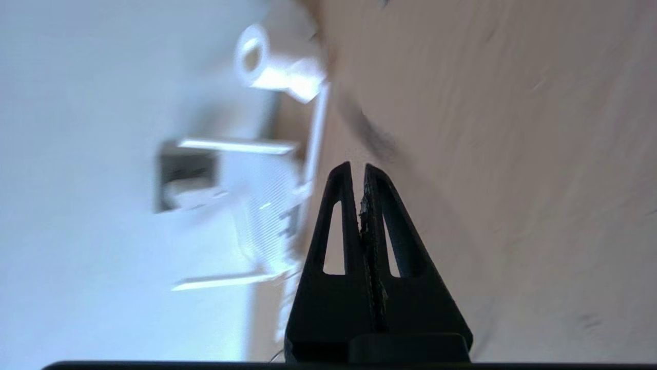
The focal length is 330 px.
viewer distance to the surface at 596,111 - 10.3 inches.
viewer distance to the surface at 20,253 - 16.0 inches.
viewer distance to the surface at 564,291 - 11.5 inches.
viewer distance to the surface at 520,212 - 12.2 inches.
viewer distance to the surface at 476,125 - 12.9 inches.
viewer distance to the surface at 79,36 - 14.5 inches.
